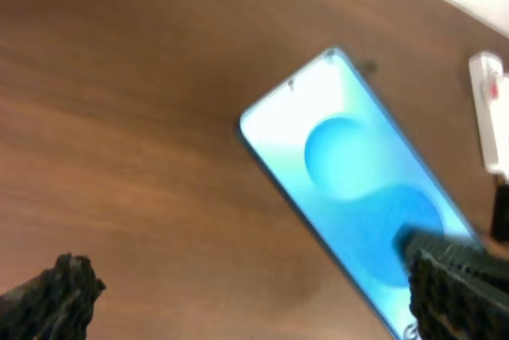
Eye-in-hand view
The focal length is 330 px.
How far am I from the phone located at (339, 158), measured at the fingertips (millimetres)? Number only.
95
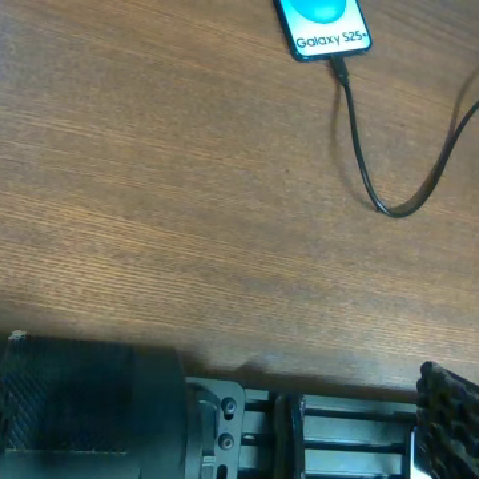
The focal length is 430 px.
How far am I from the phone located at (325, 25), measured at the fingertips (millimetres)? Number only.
346
